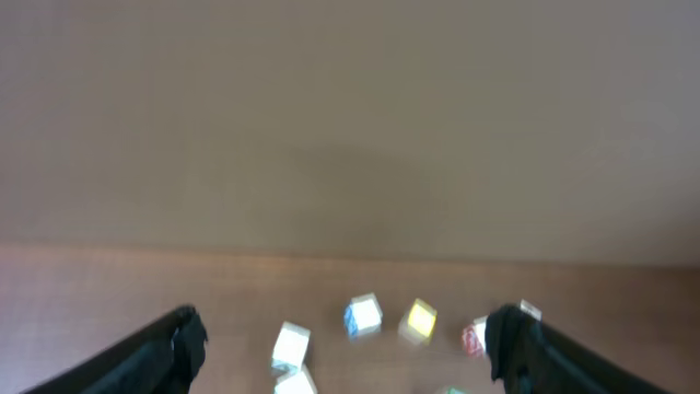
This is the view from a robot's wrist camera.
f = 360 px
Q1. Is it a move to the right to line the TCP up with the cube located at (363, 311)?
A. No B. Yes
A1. B. Yes

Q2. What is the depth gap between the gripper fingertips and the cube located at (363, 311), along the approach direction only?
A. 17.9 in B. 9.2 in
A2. B. 9.2 in

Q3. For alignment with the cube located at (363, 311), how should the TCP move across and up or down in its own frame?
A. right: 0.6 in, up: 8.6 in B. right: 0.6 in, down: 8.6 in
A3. B. right: 0.6 in, down: 8.6 in

